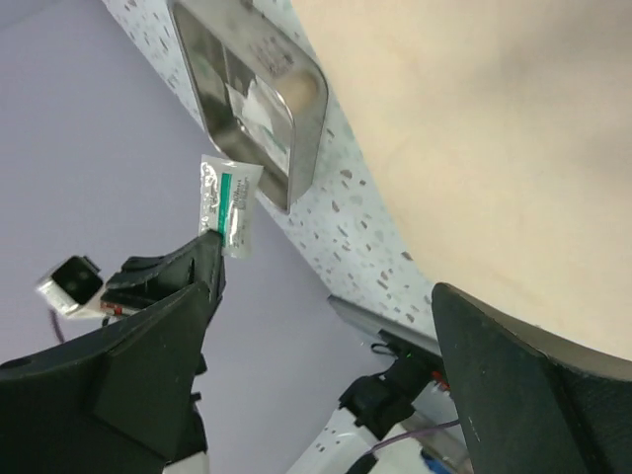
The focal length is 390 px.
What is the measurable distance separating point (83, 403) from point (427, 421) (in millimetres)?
1079

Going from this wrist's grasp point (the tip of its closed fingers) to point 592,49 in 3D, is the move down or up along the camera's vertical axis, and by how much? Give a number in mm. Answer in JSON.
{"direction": "up", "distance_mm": 96}

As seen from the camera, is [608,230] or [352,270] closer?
[608,230]

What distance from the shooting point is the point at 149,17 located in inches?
19.64

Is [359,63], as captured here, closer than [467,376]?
No

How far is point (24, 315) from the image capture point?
2.099ft

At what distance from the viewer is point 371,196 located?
15.45 inches

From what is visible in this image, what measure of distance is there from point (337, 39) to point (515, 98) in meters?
0.126

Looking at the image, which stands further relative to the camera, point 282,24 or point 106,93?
point 106,93

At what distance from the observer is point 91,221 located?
670mm

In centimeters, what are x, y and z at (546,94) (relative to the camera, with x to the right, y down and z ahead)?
(10.5, -7.0, 18.1)

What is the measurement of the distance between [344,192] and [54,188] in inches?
20.40

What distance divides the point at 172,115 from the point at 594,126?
2.280 feet

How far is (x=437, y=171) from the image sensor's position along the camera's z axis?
10.97 inches

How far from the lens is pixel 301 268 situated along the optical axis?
2.797 feet

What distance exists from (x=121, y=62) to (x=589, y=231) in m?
0.740

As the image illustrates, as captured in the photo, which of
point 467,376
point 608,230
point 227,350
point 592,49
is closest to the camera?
point 467,376

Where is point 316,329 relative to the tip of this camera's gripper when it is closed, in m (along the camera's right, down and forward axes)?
(-0.015, 0.178, 0.736)

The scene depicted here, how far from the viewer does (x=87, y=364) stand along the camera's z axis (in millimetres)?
73

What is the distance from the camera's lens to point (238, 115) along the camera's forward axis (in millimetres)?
498

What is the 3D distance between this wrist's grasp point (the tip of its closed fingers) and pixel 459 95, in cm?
14.5

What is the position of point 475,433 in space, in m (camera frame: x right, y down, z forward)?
(0.043, 0.054, 0.109)

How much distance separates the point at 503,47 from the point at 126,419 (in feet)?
0.678

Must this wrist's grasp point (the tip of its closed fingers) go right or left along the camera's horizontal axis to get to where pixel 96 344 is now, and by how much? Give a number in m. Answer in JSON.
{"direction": "left", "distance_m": 0.049}

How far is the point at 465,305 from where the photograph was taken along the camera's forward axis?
0.383 feet

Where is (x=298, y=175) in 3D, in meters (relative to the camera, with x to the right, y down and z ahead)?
(-0.026, -0.071, 0.409)

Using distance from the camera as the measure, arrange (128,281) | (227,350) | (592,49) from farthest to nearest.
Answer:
(227,350) → (128,281) → (592,49)
